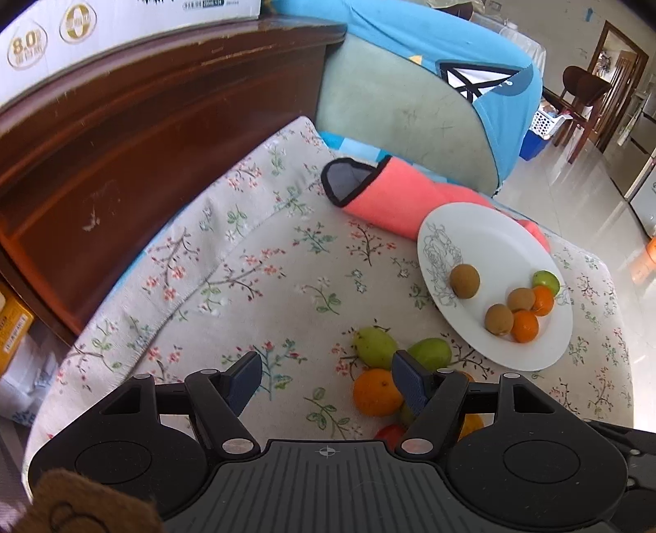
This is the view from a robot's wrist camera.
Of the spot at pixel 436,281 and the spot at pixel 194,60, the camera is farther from the spot at pixel 436,281.
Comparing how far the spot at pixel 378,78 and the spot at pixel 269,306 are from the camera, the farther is the spot at pixel 378,78.
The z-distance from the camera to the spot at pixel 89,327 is 0.170 meters.
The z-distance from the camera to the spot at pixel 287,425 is 0.185 meters.
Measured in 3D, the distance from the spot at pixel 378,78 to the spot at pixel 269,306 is 0.361 meters.
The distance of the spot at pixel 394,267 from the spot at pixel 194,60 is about 0.243 meters.
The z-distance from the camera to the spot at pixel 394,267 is 0.280 meters.
